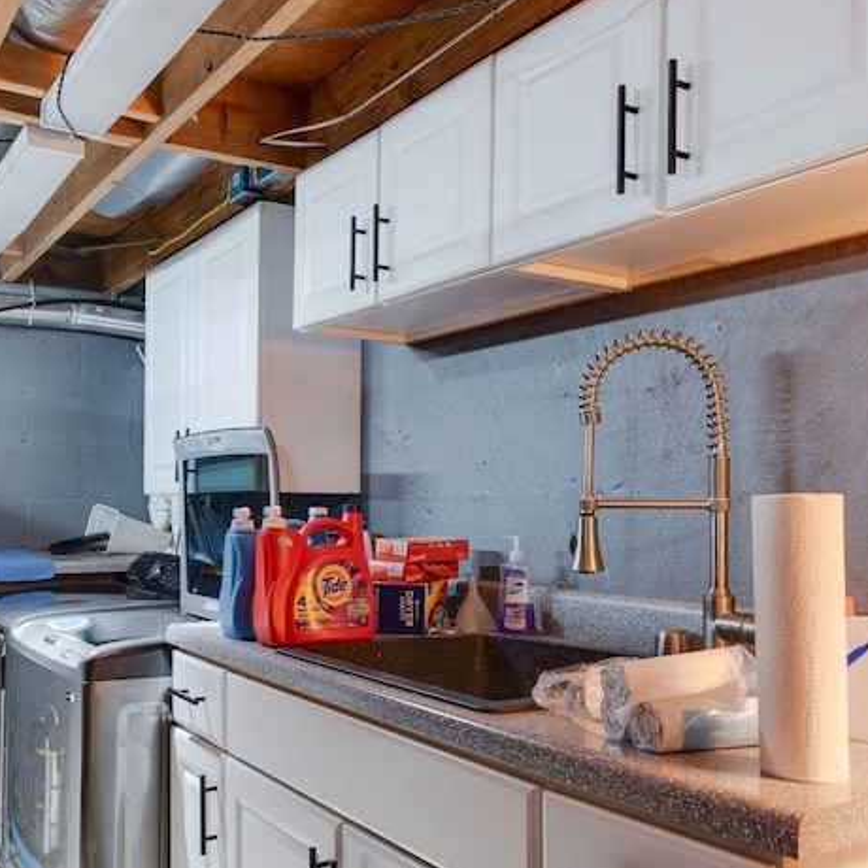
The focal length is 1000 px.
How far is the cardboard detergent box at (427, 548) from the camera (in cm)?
212.1
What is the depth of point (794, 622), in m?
0.95
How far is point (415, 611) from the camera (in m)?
2.09
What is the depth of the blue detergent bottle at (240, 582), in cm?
195.6
